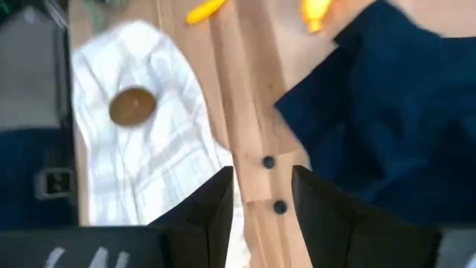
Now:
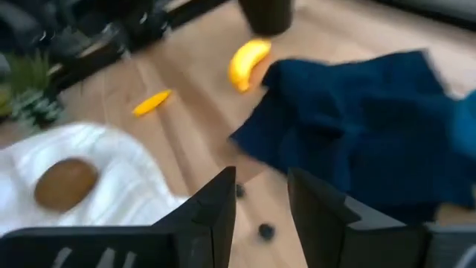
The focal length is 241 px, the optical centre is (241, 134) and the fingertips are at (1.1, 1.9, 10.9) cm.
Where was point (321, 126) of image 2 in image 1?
[368, 149]
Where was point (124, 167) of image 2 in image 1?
[175, 104]
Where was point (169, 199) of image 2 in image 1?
[211, 151]
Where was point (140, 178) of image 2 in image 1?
[189, 120]
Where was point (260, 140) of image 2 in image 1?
[305, 117]
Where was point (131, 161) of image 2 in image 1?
[182, 94]
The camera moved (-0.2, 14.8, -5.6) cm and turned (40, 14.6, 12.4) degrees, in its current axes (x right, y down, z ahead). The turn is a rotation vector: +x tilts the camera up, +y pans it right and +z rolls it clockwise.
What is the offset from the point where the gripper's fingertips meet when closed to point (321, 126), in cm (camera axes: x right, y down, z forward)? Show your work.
Same point in image 1: (368, 149)
Lens distortion: small
With the camera's turn undone = (368, 149) rotated by (-40, -14.6, -12.4) degrees = (341, 315)
Disparity in y = 315 - 126 = 189 px
Pixels from centre = 315 - 134 = 181 px
Depth = (focal length × move down - pixels from centre × move ahead) / disparity = (241 × 14.8 - 181 × (-5.6)) / 189 = (3566.8 - (-1013.6)) / 189 = 4580.4 / 189 = 24.2 cm
Right of the camera = (x - centre x) × depth / focal length = (321 - 241) × 24.2 / 241 = 8.0 cm
Down from the camera = (y - centre y) × depth / focal length = (126 - 134) × 24.2 / 241 = -0.8 cm
From the fingertips = (right, down, depth) - fingertips = (8.0, -0.8, 24.2) - (1.1, 1.9, 10.9) = (6.9, -2.7, 13.3) cm
Between the fingers? no
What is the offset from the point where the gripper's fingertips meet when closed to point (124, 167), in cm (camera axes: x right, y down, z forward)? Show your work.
Same point in image 1: (175, 104)
Lens distortion: small
With the camera's turn undone = (175, 104) rotated by (-40, -14.6, -12.4) degrees = (92, 330)
Disparity in y = 330 - 167 = 163 px
Pixels from centre = 330 - 134 = 196 px
Depth = (focal length × move down - pixels from centre × move ahead) / disparity = (241 × 14.8 - 196 × (-5.6)) / 163 = (3566.8 - (-1097.6)) / 163 = 4664.4 / 163 = 28.6 cm
Right of the camera ≈ -14.1 cm
Down from the camera ≈ 3.8 cm
From the fingertips = (right, down, depth) - fingertips = (-14.1, 3.8, 28.6) - (1.1, 1.9, 10.9) = (-15.2, 1.9, 17.7) cm
Between the fingers? no
